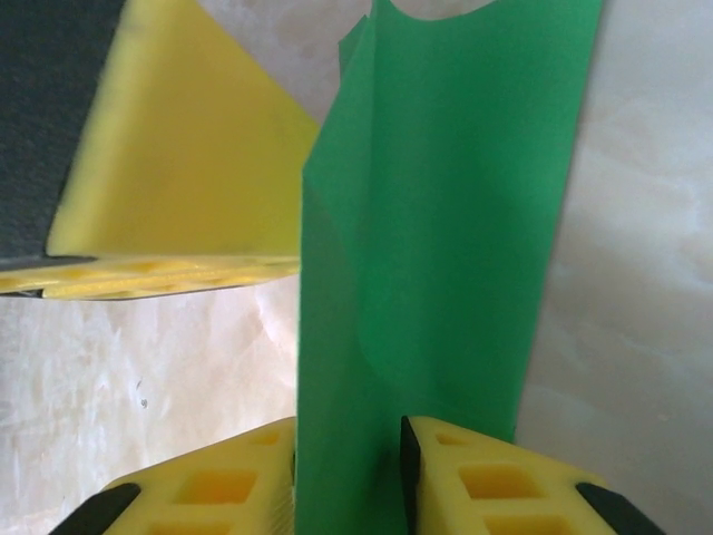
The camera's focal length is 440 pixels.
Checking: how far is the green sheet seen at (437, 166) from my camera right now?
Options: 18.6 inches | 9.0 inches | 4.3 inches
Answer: 4.3 inches
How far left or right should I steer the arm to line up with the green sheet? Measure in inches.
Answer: right by 0.8 inches
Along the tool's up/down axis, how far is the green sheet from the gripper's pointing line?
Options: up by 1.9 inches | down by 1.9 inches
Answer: up by 1.9 inches
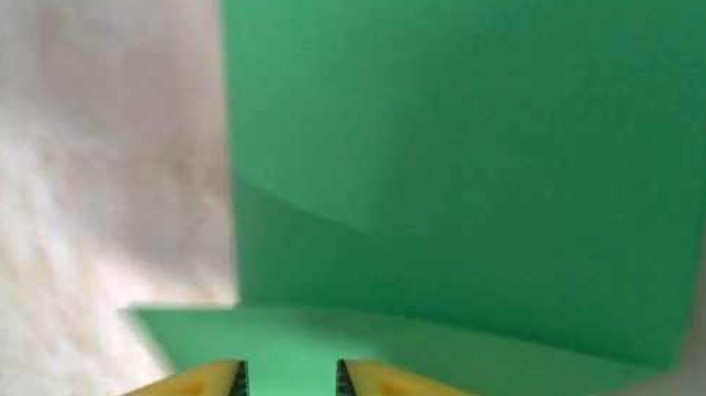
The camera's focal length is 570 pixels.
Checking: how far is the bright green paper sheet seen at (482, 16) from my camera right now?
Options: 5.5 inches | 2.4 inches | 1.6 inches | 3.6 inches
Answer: 3.6 inches
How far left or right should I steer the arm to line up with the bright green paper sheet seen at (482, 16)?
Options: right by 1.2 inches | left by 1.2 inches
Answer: right by 1.2 inches
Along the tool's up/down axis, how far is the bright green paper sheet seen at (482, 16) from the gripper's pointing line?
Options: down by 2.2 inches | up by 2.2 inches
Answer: up by 2.2 inches
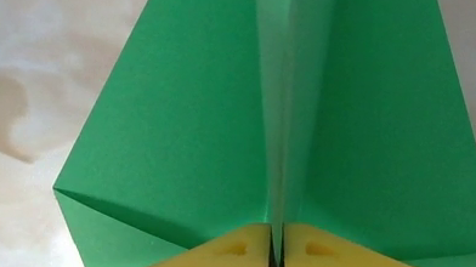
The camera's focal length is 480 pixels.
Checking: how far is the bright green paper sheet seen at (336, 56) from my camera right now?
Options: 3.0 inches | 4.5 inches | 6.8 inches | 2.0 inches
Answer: 4.5 inches
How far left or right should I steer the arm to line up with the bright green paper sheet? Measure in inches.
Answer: right by 0.6 inches
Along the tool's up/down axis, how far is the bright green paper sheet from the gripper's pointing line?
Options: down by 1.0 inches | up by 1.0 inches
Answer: up by 1.0 inches
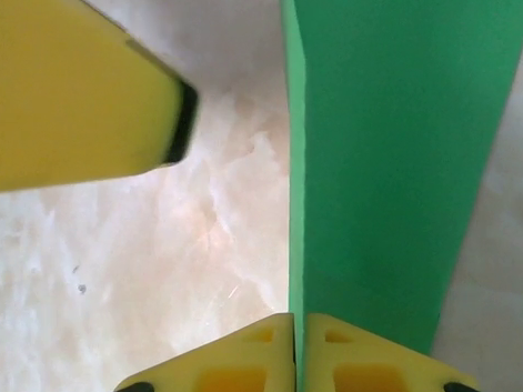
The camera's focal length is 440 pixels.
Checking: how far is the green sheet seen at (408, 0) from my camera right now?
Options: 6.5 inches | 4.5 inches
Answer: 4.5 inches
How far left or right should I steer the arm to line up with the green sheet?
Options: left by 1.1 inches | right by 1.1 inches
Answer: right by 1.1 inches
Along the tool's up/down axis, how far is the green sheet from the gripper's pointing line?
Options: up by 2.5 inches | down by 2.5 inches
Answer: up by 2.5 inches
